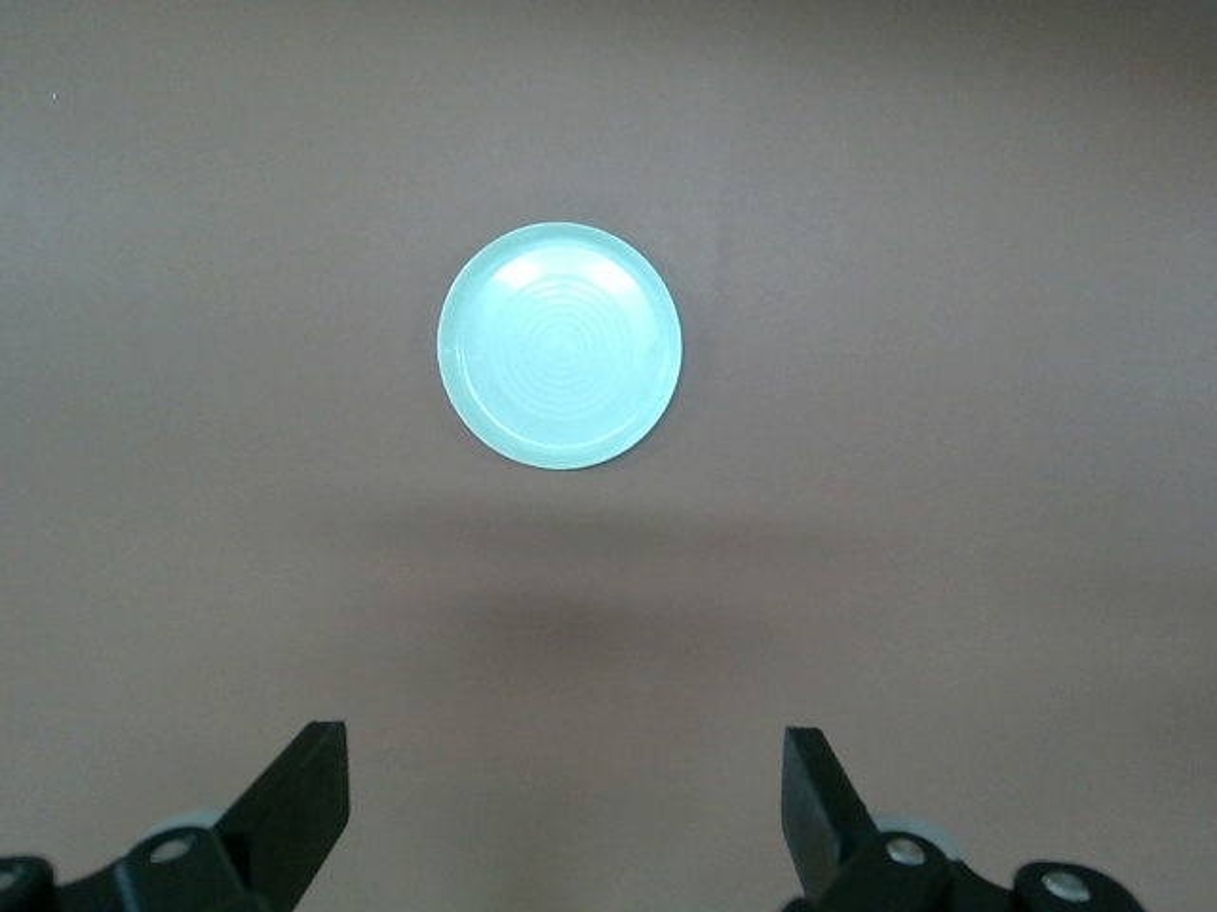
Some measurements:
**Question:** How wide must the gripper open to fit around the green plate?
**Answer:** 18.8 centimetres

**Question:** Report the depth value at the green plate.
**Answer:** 57.4 centimetres

